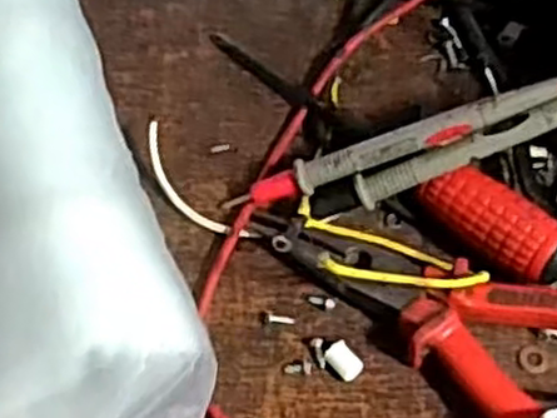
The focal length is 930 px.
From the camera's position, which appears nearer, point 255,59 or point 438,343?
point 438,343

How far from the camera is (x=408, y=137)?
31.6 centimetres

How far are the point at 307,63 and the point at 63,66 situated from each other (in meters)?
0.15

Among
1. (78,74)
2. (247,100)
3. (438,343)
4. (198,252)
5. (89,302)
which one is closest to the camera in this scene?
(89,302)

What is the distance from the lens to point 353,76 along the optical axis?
37.9 centimetres

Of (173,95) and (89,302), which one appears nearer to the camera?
(89,302)

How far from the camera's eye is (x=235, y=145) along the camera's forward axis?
1.175 feet

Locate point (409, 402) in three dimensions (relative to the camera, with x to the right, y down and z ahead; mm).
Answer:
(42, 62, 298)

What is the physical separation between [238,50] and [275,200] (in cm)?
8.2

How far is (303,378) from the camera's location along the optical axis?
0.997ft

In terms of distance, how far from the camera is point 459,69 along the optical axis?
0.38 metres

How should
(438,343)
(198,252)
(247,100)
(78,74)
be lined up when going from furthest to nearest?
(247,100)
(198,252)
(438,343)
(78,74)

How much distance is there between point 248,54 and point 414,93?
7.1 cm

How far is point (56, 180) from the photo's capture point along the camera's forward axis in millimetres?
234

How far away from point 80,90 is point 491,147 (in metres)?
0.14

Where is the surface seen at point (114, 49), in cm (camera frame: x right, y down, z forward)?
(-6.8, -6.6, 38.8)

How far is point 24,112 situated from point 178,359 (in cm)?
7.5

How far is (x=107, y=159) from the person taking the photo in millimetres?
246

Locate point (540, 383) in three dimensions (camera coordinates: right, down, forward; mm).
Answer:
(85, 57, 301)

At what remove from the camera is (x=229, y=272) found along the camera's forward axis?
326 mm

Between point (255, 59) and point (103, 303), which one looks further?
point (255, 59)

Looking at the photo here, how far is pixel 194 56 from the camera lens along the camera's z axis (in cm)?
38.7
